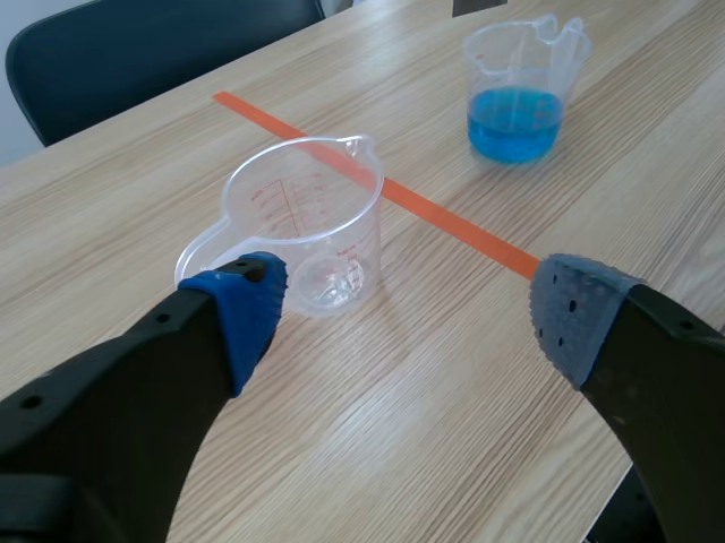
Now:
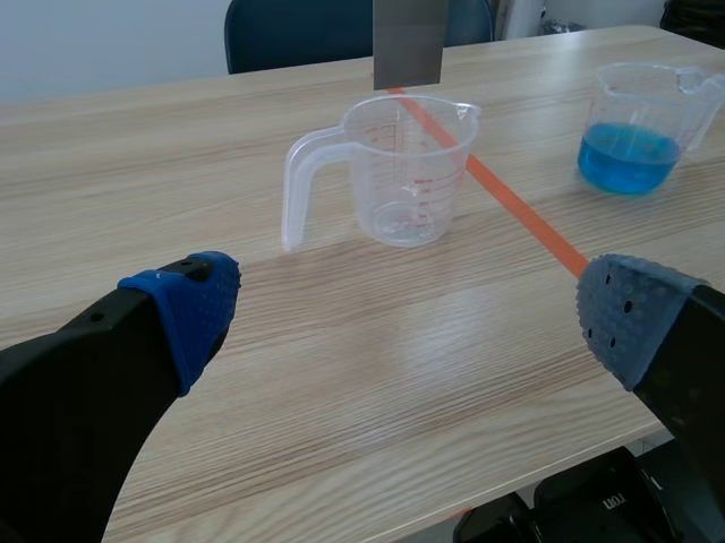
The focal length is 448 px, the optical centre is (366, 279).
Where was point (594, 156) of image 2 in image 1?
[487, 134]
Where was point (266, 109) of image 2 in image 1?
[109, 182]
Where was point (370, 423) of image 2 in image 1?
out of view
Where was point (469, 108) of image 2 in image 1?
[359, 140]
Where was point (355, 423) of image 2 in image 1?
out of view
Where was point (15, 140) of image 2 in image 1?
out of view
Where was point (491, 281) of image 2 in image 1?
[447, 316]
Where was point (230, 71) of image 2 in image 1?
[45, 143]
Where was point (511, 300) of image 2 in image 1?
[477, 331]
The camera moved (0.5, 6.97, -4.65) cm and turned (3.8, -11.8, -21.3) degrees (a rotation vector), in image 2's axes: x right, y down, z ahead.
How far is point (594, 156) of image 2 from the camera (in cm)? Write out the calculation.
In image 1: (487, 134)
Lens distortion: small
Corrected for the turn = (487, 134) rotated by (-3.8, 11.8, 21.3) degrees = (633, 229)
Parallax in y = 229 - 156 = 73 px
Pixels from centre = 229 - 279 = -50 px
Depth = (focal length * move down - pixels from centre * move ahead) / parallax = (448 * 6.97 - (-50) * (-4.65)) / 73 = (3122.56 - 232.5) / 73 = 2890.06 / 73 = 39.6 cm
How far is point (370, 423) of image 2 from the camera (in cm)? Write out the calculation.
In image 1: out of view, so can't triangulate
Depth by eye: about 24.0 cm
